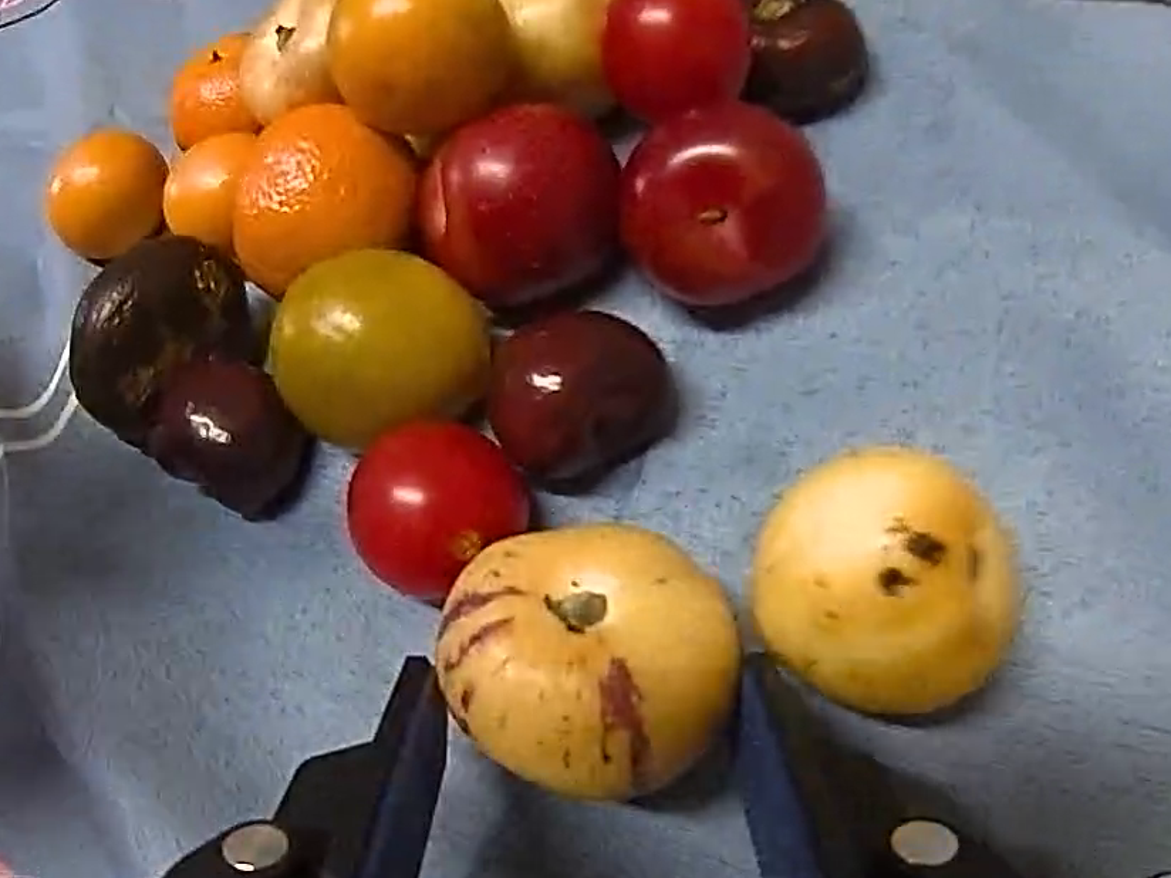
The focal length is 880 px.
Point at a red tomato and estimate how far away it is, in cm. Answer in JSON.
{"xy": [435, 496], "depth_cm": 13.6}
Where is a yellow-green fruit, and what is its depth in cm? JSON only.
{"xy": [886, 586], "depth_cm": 10.3}
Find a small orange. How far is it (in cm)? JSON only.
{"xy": [324, 188], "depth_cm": 16.2}
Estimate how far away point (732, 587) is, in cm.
14.0
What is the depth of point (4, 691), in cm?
16.4
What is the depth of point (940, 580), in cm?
10.2
